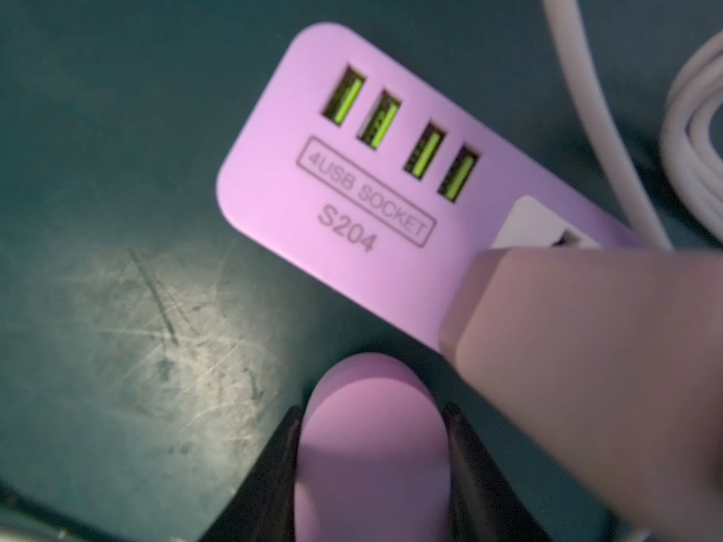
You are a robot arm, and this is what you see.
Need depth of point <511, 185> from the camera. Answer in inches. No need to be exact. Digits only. 3
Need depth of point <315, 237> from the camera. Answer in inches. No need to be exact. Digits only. 3
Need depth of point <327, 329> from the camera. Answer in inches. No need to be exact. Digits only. 4
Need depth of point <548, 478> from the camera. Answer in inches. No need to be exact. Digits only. 4
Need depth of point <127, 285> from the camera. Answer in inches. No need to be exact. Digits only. 4
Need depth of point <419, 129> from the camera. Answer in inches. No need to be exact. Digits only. 3
